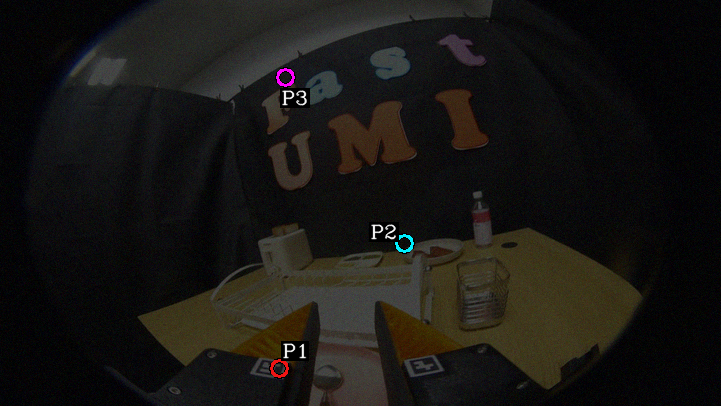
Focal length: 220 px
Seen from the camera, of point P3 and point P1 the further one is point P3.
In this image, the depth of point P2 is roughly 0.886m.
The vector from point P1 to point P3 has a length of 1.444m.
